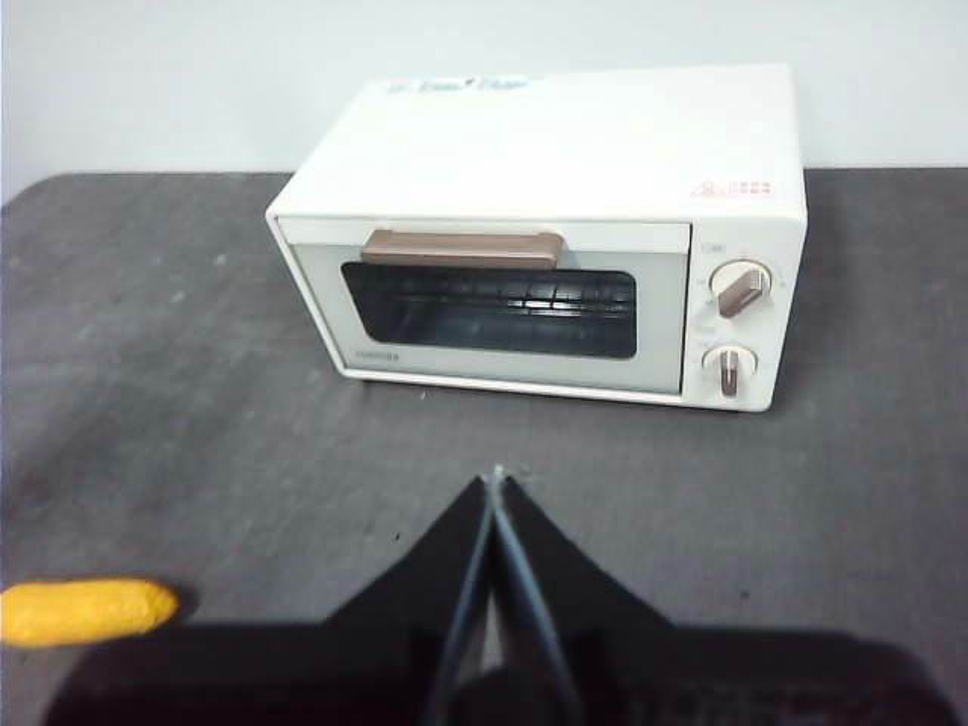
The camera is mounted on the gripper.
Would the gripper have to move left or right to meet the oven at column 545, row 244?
right
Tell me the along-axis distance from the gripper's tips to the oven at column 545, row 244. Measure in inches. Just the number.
12
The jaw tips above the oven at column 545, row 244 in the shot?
no
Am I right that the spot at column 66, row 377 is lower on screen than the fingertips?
no
